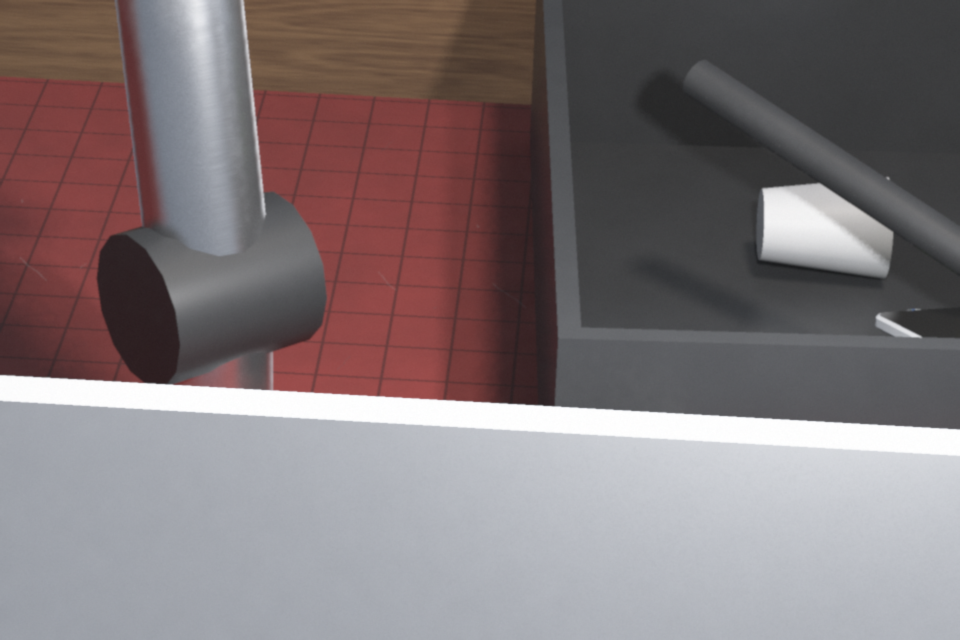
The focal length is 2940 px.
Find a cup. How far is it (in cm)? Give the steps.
Pixel: (820, 232)
Edge pixels: (757, 217), (892, 237)
Apparent span = √((892 − 757)² + (237 − 217)²) = 136 px
True span ≈ 8.9 cm
Distance = focal length × true span ÷ apparent span = 2940 × 8.9 ÷ 136 = 192.4 cm
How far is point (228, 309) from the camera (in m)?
1.573
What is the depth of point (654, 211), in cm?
203.1
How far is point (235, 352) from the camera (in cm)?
159.1
